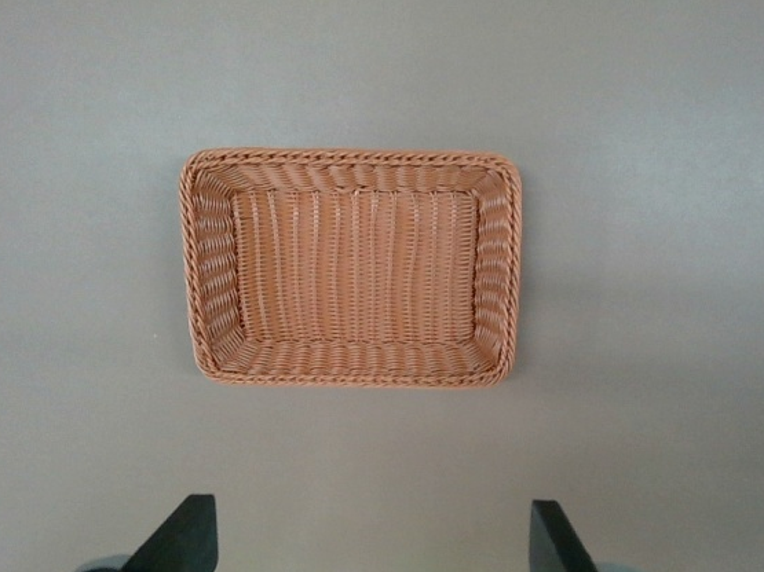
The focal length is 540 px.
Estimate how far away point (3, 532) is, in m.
0.680
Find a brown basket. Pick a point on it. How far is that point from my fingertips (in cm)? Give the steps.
Where the fingertips would meet: at (374, 529), depth ~ 16.4 cm
Brown basket: at (355, 267), depth ~ 61.1 cm
Forward = object depth - fingertip depth = 61.1 - 16.4 = 44.7 cm
Right of the fingertips ~ -4.9 cm
Down from the fingertips ~ -13.1 cm
Straight-line distance = sqrt(forward**2 + right**2 + down**2) = sqrt(44.7**2 + (-4.9)**2 + (-13.1)**2) = 46.8 cm
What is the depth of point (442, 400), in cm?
64.9
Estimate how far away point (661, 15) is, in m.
0.561
